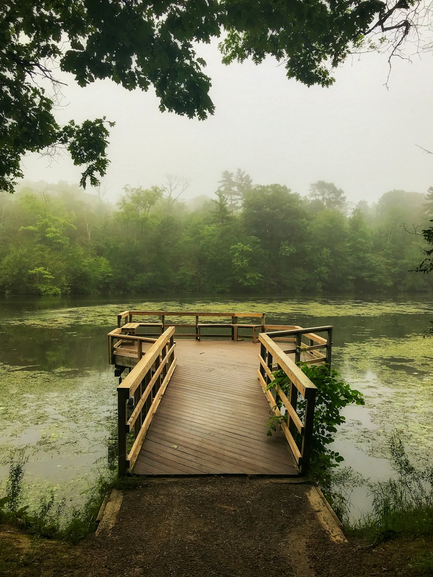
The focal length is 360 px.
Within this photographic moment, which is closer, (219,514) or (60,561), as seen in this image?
(60,561)

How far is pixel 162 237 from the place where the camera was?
42281mm

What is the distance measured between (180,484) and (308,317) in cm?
1777

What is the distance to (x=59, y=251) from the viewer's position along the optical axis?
38.5m

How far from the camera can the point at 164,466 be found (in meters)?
3.72

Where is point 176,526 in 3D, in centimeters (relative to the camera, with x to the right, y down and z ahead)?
(-31, 185, 282)

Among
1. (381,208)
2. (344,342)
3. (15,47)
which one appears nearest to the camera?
(15,47)

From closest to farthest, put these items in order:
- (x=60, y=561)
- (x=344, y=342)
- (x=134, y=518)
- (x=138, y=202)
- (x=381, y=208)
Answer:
(x=60, y=561) → (x=134, y=518) → (x=344, y=342) → (x=138, y=202) → (x=381, y=208)

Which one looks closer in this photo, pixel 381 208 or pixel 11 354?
pixel 11 354

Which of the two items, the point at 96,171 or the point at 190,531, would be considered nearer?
the point at 190,531

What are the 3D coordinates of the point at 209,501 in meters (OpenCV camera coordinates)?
(-0.06, 1.85, 3.16)

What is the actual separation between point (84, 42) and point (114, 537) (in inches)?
216

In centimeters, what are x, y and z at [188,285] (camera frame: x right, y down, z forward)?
(-317, -39, 4150)

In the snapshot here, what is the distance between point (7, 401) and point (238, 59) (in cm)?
824

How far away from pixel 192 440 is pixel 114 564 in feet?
6.22

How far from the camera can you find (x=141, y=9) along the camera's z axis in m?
3.49

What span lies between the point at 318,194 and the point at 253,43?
73668 millimetres

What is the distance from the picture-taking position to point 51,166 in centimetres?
671

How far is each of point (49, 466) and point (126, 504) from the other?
8.16 ft

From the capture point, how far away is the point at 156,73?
14.5 ft

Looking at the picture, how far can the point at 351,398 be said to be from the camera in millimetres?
3969

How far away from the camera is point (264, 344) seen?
595 cm

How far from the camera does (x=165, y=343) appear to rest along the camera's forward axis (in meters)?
6.11
